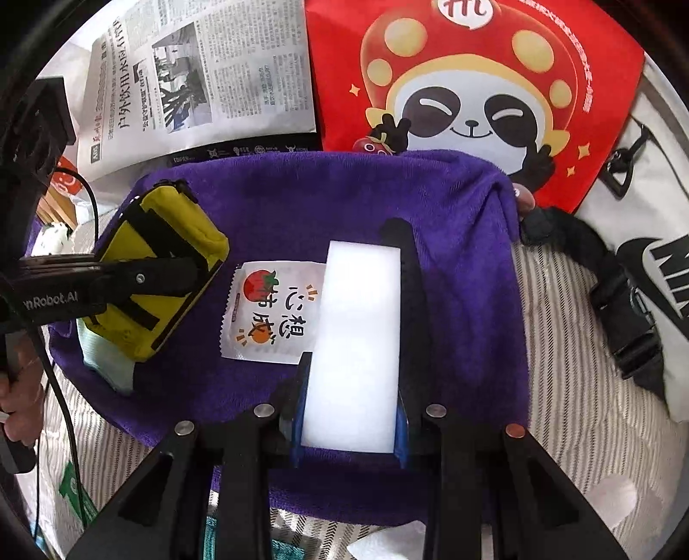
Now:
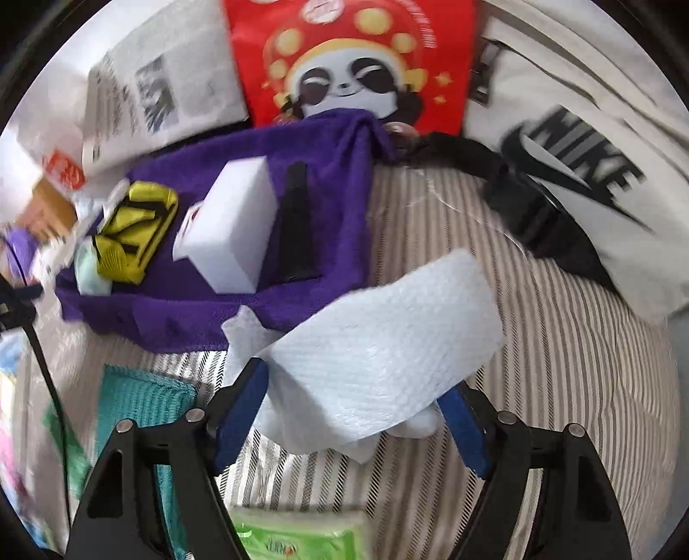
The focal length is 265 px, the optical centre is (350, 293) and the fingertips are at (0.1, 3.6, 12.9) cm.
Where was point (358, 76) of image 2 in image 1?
[494, 117]
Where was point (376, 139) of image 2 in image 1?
[504, 210]
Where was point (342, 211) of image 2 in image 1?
[467, 310]
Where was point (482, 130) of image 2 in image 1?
[603, 222]
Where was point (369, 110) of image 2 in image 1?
[496, 164]
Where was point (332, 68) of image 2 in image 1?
[462, 95]
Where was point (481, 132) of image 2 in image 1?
[601, 223]
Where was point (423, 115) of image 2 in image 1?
[547, 184]
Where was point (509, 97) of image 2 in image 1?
[646, 202]
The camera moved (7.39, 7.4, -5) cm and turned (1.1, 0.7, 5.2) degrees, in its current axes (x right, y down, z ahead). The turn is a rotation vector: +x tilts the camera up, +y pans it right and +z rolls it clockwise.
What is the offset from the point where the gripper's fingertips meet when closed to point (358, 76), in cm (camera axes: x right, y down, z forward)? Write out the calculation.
Match in image 1: (494, 117)
Lens distortion: too large to triangulate
Depth ≈ 17.9 cm
Right of the camera ≈ 0.8 cm
Down from the camera ≈ -19.5 cm
Offset = (right, down, depth) - fingertips = (0.8, -19.5, 17.9) - (0.1, 3.6, 12.9) = (0.7, -23.1, 5.0) cm
If I closed now, would that point be between the fingertips? no
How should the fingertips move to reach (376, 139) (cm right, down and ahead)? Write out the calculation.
Match in image 1: (504, 210)
Lens distortion: too large to triangulate
Depth ≈ 20.3 cm
Right of the camera ≈ 2.3 cm
Down from the camera ≈ -13.4 cm
Offset = (right, down, depth) - fingertips = (2.3, -13.4, 20.3) - (0.1, 3.6, 12.9) = (2.2, -17.0, 7.4) cm
If I closed now, would that point be between the fingertips? no
